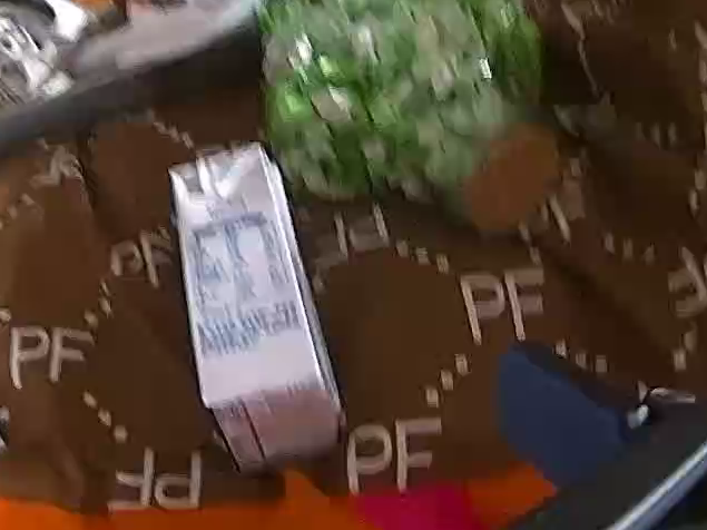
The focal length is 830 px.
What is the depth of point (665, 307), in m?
0.27
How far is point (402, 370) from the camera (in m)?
0.28
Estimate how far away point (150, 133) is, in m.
0.42
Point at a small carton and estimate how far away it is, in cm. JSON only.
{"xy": [268, 392], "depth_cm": 25.4}
